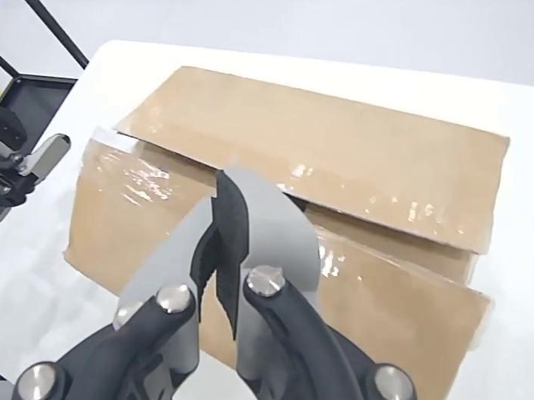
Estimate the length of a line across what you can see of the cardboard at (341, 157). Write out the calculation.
Real size ≈ 32.5 cm
Edges: (139, 107), (495, 196)
Apparent size = √((495 - 139)² + (196 - 107)²) = 367 px
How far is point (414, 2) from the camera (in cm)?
132.2
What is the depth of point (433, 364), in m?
0.22
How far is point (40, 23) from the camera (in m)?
1.94
